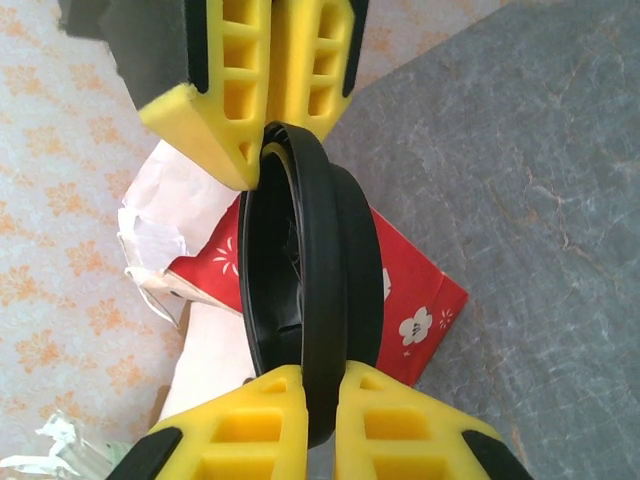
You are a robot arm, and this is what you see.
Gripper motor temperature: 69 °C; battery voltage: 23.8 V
Query: depth from camera for the spot at [33, 311]
(in m)
Result: 0.54 m.
Query: The point at [414, 295] closer than 0.5 m to the lens? Reply YES or NO.
Result: YES.
Query: Say the depth of the lid at [321, 280]. (in m)
Result: 0.08 m.
Query: What's the length of the vector from the lid at [321, 280] to the point at [414, 295] in m?
Result: 0.26 m.
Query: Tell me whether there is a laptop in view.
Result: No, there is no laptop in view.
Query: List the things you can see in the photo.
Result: I can see yellow and black gripper fingers, a round black object, a red item with white flowers, some white crumpled material, a grey surface and a floral-patterned surface.
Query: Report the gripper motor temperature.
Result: The gripper motor temperature is 69 °C.
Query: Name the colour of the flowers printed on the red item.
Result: White
